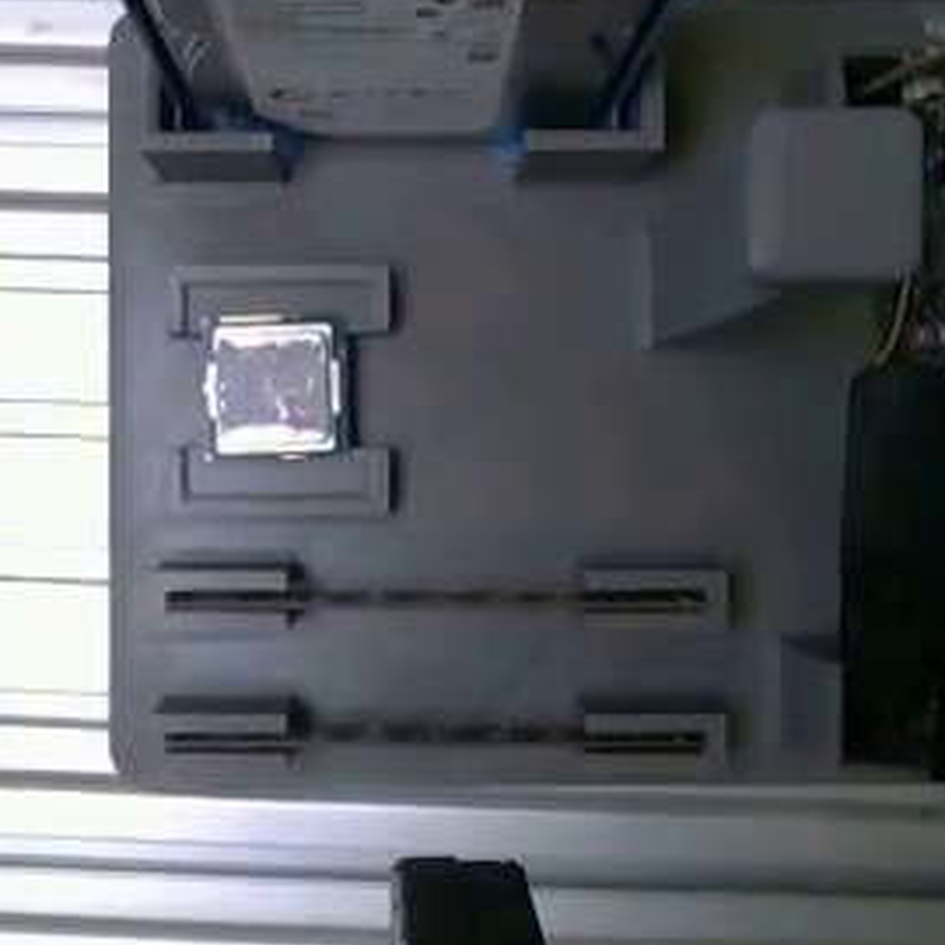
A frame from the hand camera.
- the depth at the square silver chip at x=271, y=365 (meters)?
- 0.354 meters
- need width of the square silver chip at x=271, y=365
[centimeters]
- 3.5 centimeters
